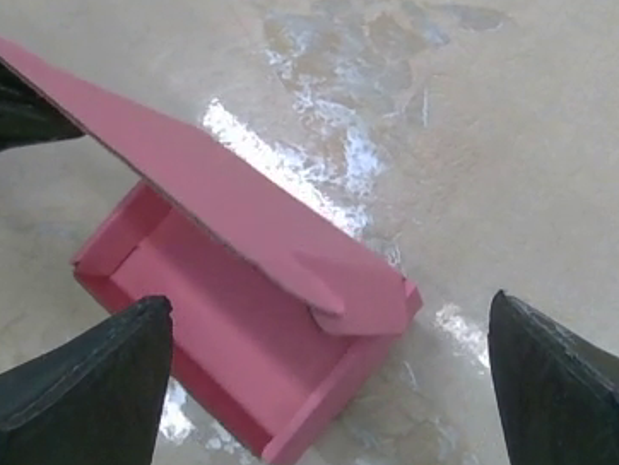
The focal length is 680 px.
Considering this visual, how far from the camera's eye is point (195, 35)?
341 millimetres

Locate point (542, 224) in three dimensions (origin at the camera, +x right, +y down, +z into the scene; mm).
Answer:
(100, -3, 285)

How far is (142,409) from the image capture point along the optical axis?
12.6 cm

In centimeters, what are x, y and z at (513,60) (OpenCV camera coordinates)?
(9.5, -8.0, 30.8)

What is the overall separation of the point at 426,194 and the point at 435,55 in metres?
0.069

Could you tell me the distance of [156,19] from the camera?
34.8 centimetres

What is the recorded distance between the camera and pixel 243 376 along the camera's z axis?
286 mm

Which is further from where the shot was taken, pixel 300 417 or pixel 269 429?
pixel 269 429

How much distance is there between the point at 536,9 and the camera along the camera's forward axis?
0.314 metres

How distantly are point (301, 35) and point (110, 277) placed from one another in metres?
0.148

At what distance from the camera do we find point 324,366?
281mm

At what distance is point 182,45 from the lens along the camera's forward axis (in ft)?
1.118

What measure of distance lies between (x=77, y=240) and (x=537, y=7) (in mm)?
244

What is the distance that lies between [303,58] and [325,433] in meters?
0.175

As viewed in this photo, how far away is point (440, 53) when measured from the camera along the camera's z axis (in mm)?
315

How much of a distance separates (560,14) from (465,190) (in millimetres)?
98

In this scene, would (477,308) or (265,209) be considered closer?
(265,209)

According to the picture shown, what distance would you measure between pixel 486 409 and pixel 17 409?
0.220m

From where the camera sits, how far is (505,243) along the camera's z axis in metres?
0.286

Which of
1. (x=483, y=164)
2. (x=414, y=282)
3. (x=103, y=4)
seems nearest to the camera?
(x=414, y=282)

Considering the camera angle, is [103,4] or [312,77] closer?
[312,77]

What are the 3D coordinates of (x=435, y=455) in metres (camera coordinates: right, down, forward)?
(0.050, 0.089, 0.268)

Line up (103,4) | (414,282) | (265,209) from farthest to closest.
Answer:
1. (103,4)
2. (414,282)
3. (265,209)
